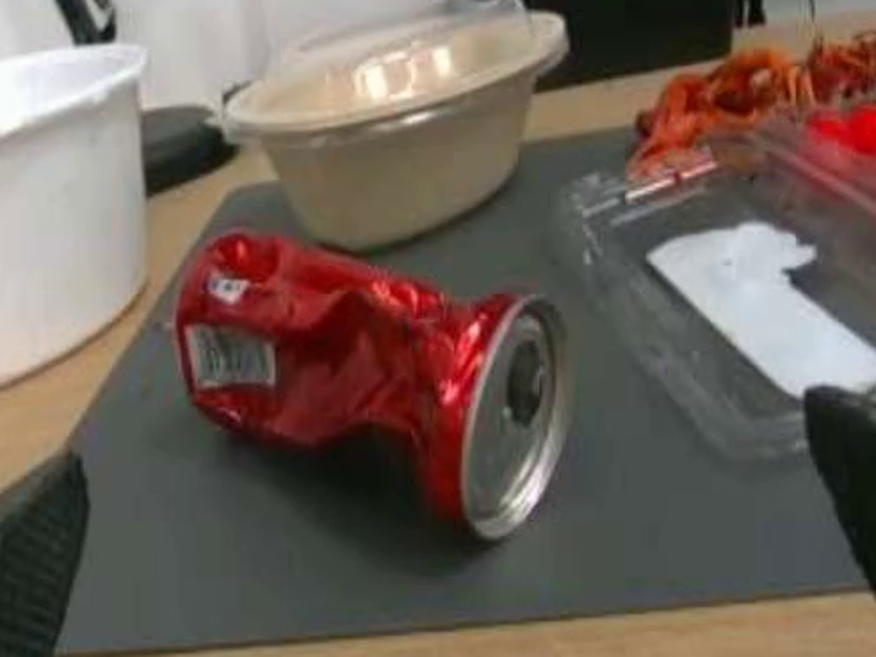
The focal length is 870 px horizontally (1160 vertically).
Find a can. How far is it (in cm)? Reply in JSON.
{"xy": [369, 365], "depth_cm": 24.8}
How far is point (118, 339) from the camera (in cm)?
42.1
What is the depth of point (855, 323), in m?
0.293
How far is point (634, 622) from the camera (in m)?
0.205
